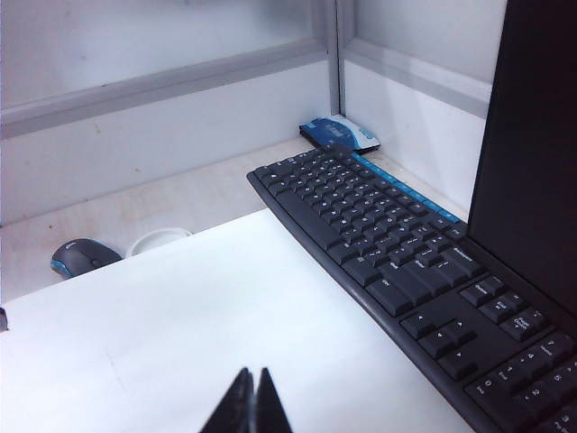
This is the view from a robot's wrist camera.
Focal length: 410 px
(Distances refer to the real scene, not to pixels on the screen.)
distance from the point at 21,214 to the point at 461,155 = 0.622 m
farther item, the point at 530,353 vs the point at 30,346 = the point at 30,346
range to the point at 270,192 = 0.484 m
lens-to-point at 189,226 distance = 0.564 m
